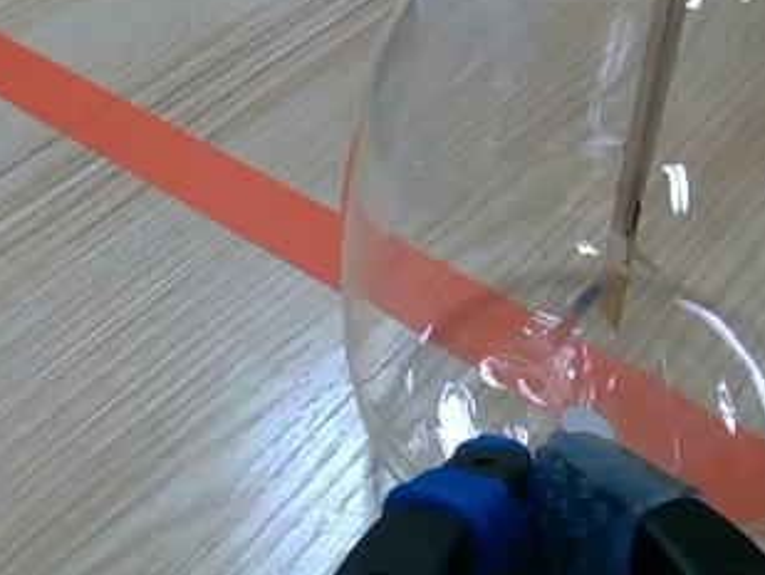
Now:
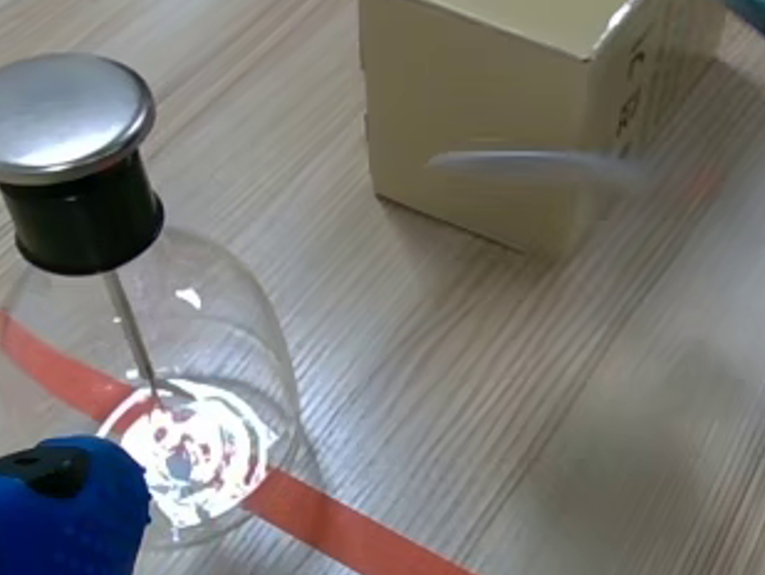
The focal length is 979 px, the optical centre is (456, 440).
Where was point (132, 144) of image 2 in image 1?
out of view
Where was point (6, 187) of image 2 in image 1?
out of view
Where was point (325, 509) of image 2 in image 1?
out of view
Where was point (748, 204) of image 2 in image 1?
out of view
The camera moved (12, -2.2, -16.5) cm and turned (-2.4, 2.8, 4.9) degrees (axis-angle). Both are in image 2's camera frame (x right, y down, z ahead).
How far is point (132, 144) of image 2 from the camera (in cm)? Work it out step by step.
In image 1: out of view, so can't triangulate
Depth by eye ≈ 23.5 cm
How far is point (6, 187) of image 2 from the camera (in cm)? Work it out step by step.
In image 1: out of view, so can't triangulate
Depth by eye ≈ 24.0 cm
